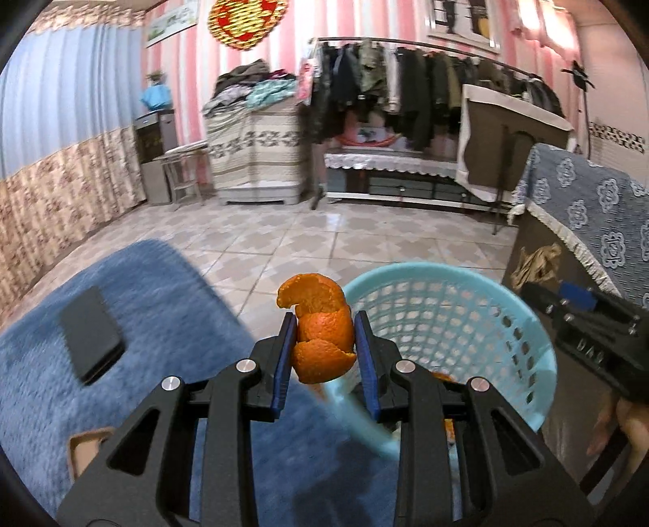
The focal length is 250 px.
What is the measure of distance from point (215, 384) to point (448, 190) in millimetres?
2093

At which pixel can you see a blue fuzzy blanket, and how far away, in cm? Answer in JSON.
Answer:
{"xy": [162, 324], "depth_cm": 21.9}

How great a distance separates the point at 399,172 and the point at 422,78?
76.4 centimetres

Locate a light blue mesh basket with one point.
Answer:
[478, 283]

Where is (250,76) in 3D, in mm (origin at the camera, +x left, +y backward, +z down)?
(583, -1527, -1428)

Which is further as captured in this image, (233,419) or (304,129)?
(304,129)

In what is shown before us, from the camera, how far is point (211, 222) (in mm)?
1753

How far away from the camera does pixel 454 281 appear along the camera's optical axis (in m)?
0.30

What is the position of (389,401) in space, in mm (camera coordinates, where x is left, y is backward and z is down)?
(-19, -62, 41)

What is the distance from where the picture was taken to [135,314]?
0.23m

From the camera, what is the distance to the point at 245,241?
1.46 metres

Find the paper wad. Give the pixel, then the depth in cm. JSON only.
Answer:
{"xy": [535, 263], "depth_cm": 14.6}

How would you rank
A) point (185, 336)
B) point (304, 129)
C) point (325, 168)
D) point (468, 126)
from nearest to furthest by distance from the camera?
1. point (185, 336)
2. point (468, 126)
3. point (304, 129)
4. point (325, 168)

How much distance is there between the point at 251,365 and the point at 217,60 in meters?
2.78

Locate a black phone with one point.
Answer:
[91,334]

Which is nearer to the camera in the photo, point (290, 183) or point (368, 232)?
point (368, 232)

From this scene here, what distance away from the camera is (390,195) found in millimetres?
1882

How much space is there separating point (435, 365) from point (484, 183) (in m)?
1.62

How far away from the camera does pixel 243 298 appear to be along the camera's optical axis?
1.02m

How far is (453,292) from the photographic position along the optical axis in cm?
30.3

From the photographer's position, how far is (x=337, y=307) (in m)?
0.11
